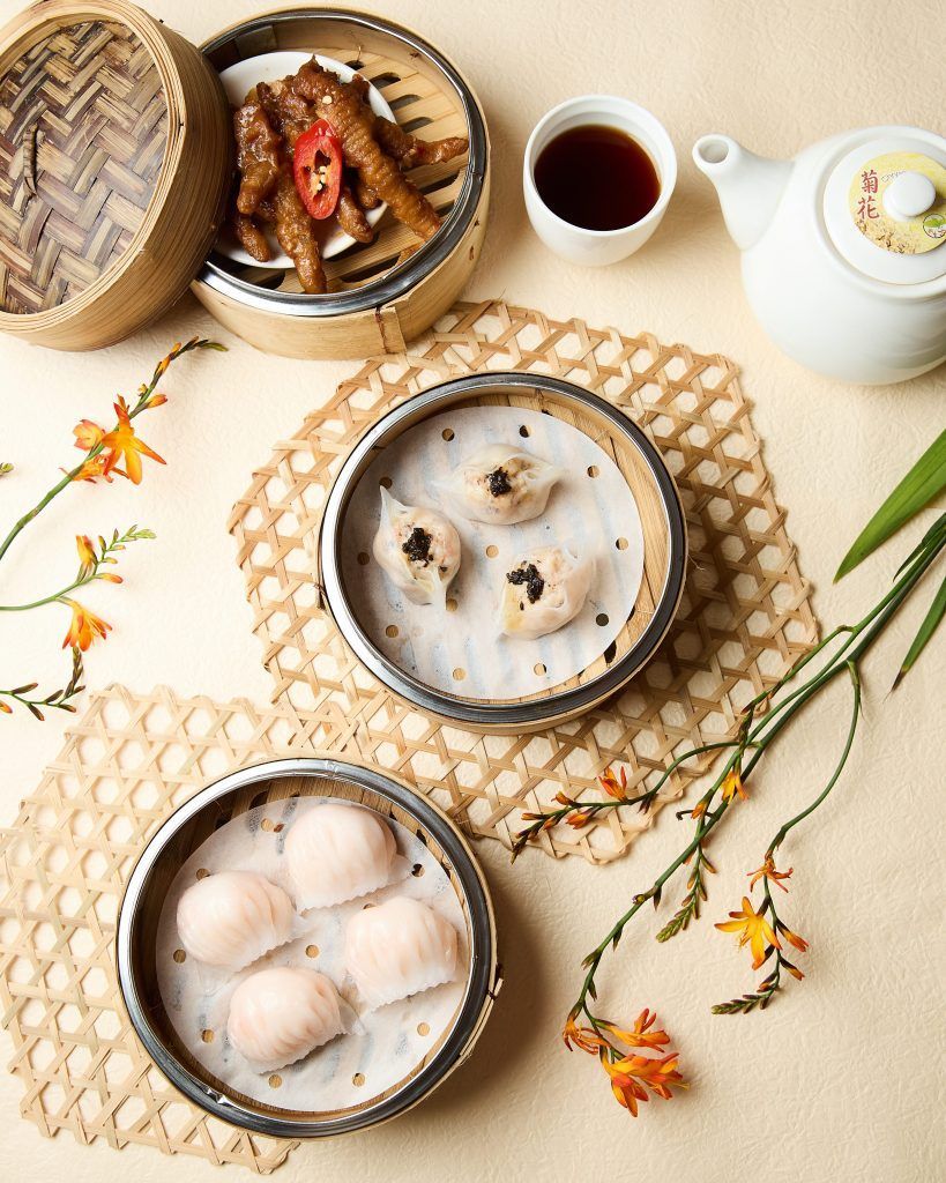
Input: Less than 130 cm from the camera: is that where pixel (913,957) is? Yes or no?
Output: yes
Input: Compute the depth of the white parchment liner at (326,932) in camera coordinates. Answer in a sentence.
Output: The estimated depth of the white parchment liner at (326,932) from the camera is 60 cm.
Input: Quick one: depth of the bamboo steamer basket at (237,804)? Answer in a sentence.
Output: In this image, the depth of the bamboo steamer basket at (237,804) is roughly 60 cm.
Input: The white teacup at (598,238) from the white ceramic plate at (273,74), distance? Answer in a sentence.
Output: Taking depth into account, the white teacup at (598,238) and the white ceramic plate at (273,74) are 16 cm apart.
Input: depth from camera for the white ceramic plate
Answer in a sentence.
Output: The white ceramic plate is at a depth of 61 cm.
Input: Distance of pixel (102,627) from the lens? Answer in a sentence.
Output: Seen from the camera, pixel (102,627) lies at a depth of 61 cm.
